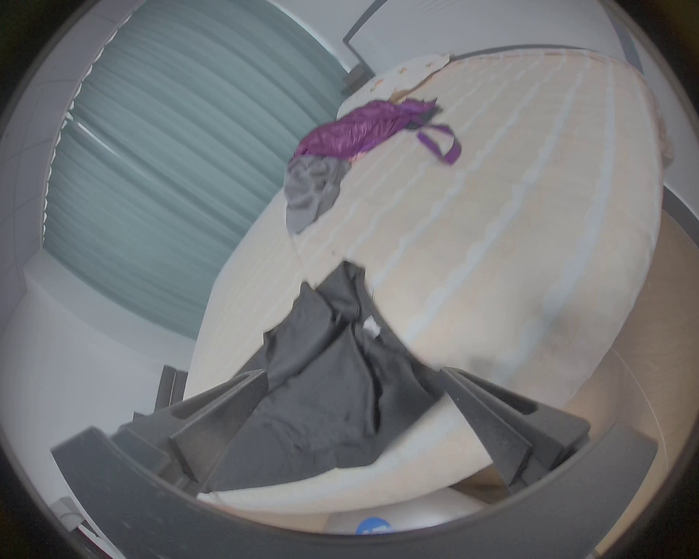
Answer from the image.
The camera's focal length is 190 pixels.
point (423, 203) camera depth	22.6 cm
lens-to-point (427, 360) distance	14.1 cm
lens-to-point (282, 420) distance	19.4 cm
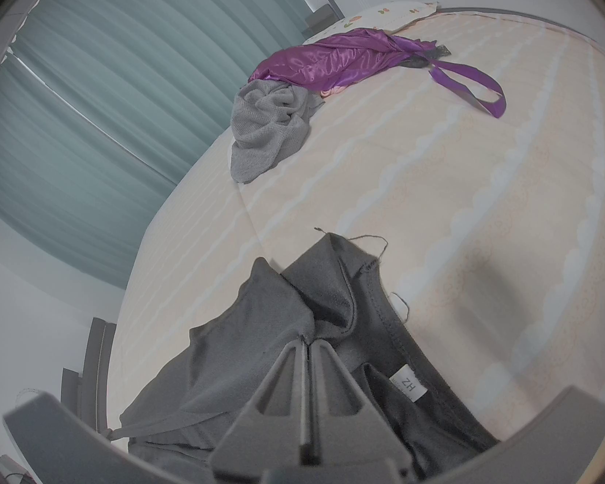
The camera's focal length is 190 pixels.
point (396, 232) camera depth	13.3 cm
lens-to-point (203, 178) distance	58.6 cm
lens-to-point (134, 282) distance	62.6 cm
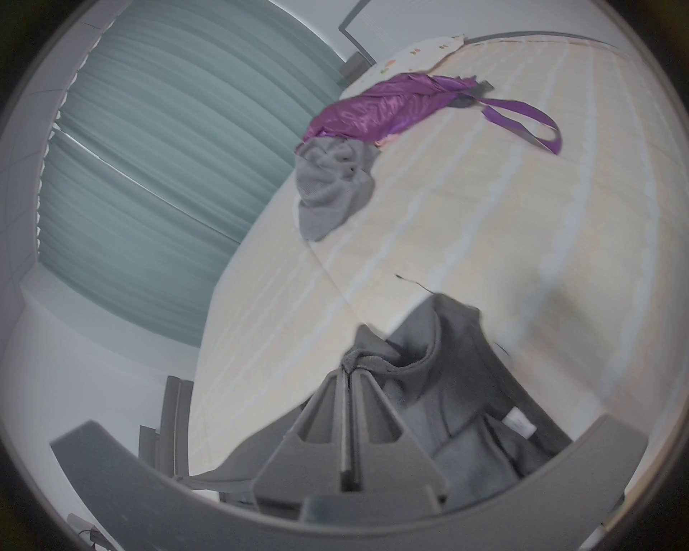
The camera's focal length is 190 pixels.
point (287, 213) camera depth	58.2 cm
lens-to-point (320, 319) distance	24.3 cm
lens-to-point (218, 399) distance	38.2 cm
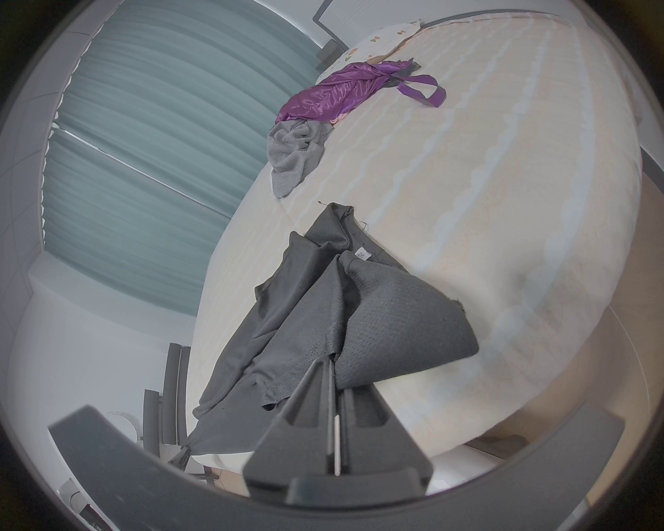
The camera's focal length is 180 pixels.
point (283, 167) camera depth	38.4 cm
lens-to-point (481, 272) distance	9.6 cm
lens-to-point (307, 160) distance	35.1 cm
